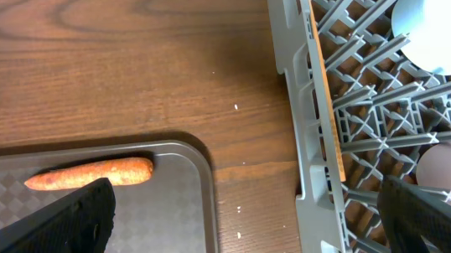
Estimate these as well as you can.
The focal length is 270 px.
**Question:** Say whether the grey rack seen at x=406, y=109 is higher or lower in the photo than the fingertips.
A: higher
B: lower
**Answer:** A: higher

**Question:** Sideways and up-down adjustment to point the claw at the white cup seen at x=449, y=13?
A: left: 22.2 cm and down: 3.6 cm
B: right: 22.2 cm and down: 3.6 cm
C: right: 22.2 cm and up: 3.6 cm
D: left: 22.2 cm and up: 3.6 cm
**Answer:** C: right: 22.2 cm and up: 3.6 cm

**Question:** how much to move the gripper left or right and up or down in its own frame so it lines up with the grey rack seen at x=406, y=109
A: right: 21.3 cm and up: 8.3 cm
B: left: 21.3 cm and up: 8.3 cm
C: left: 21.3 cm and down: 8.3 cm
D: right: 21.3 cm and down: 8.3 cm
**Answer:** D: right: 21.3 cm and down: 8.3 cm

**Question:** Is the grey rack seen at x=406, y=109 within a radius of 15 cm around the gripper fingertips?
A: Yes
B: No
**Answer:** B: No

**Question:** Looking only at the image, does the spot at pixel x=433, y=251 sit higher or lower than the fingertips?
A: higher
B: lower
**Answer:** B: lower

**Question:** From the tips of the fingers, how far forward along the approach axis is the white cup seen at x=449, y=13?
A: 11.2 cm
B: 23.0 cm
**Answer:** B: 23.0 cm

